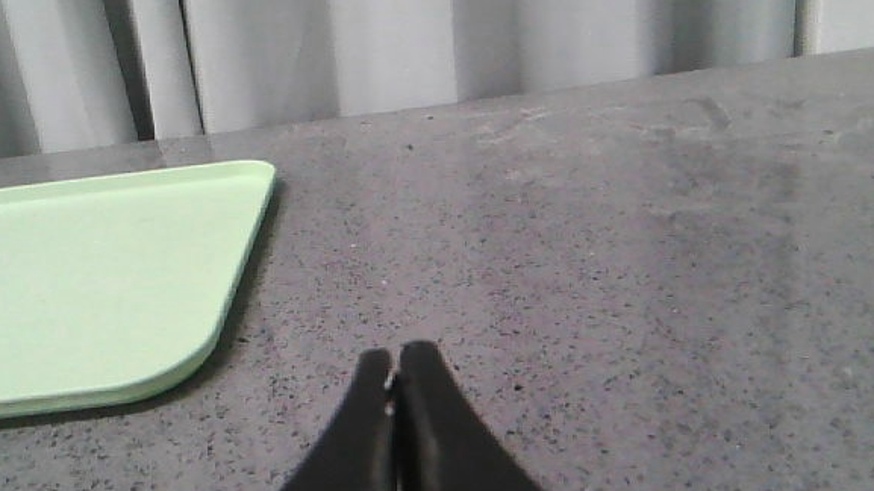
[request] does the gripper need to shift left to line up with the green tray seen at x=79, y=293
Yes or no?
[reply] Yes
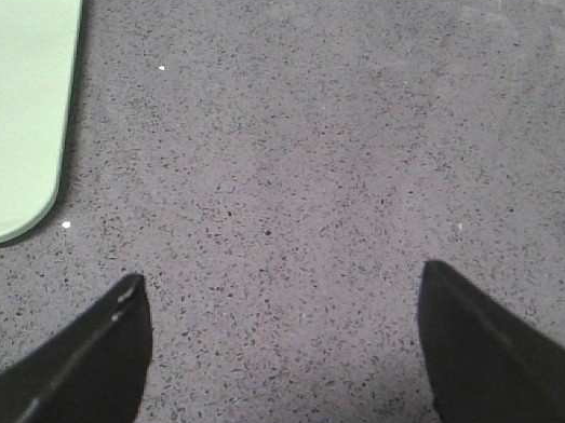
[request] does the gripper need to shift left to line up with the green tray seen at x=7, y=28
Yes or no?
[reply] Yes
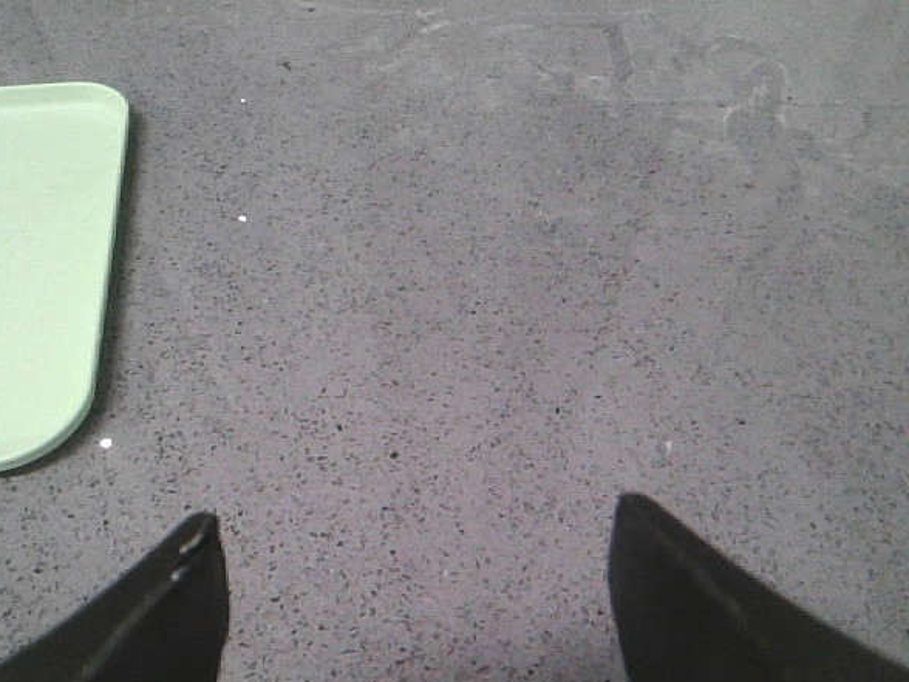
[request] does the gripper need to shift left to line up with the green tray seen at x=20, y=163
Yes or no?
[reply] Yes
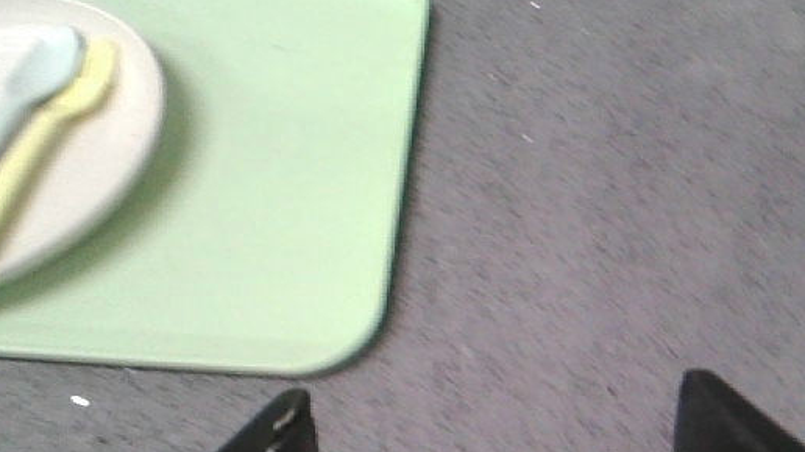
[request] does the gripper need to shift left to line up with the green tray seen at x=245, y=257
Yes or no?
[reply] Yes
